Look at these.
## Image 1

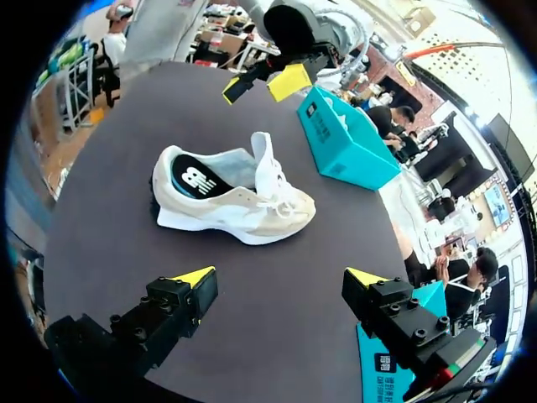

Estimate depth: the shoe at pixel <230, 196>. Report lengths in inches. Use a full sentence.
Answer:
From the viewpoint of this photo, the shoe at pixel <230, 196> is 8.1 in away.
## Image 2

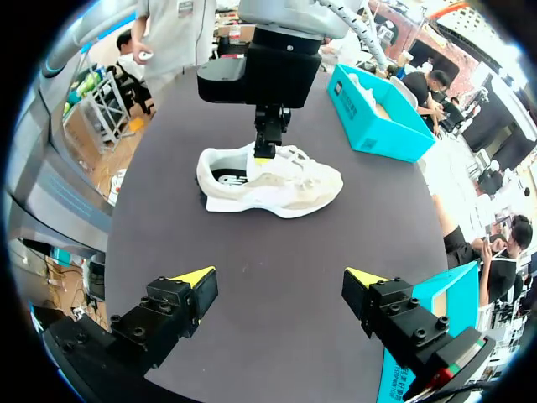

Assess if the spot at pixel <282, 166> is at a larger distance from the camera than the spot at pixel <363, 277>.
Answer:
Yes
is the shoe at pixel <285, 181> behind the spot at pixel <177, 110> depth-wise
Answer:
No
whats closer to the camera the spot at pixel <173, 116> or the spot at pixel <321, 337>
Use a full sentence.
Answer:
Weighing the spot at pixel <173, 116> against the spot at pixel <321, 337> for camera distance, the nearer is the spot at pixel <321, 337>.
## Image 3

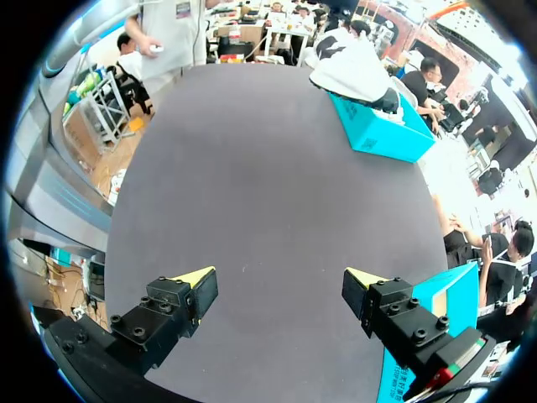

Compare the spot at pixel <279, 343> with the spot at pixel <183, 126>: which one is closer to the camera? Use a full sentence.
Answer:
Of the spot at pixel <279, 343> and the spot at pixel <183, 126>, the shallower in depth is the spot at pixel <279, 343>.
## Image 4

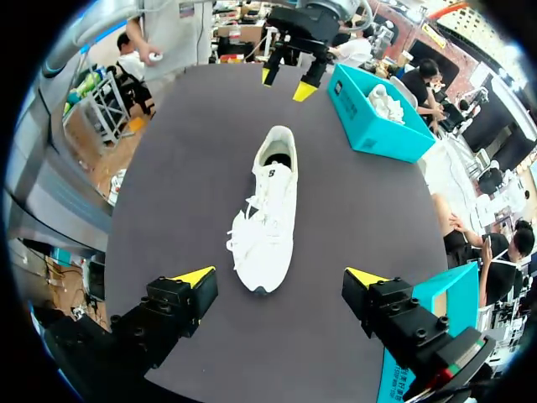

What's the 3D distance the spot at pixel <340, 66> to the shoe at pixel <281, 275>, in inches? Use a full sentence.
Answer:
The real-world distance between the spot at pixel <340, 66> and the shoe at pixel <281, 275> is approximately 27.6 in.
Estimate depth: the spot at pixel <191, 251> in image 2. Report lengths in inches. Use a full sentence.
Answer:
Looking through the camera, the spot at pixel <191, 251> in image 2 is about 11.8 in away.
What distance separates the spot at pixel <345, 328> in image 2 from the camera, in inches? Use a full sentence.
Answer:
In camera coordinates, the spot at pixel <345, 328> in image 2 has a depth of 11.0 in.
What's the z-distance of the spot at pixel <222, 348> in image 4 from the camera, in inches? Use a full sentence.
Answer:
The z-distance from the camera to the spot at pixel <222, 348> in image 4 is 9.1 in.
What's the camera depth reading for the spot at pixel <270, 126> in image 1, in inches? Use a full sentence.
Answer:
The spot at pixel <270, 126> in image 1 appears at a camera distance of 20.0 in.
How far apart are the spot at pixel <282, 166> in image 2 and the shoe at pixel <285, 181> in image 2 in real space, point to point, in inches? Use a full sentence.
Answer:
Taking depth into account, the spot at pixel <282, 166> in image 2 and the shoe at pixel <285, 181> in image 2 are 1.2 in apart.
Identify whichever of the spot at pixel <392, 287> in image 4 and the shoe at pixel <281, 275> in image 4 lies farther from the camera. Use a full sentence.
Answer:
In terms of distance to the camera, between the spot at pixel <392, 287> in image 4 and the shoe at pixel <281, 275> in image 4 the larger belongs to the shoe at pixel <281, 275> in image 4.
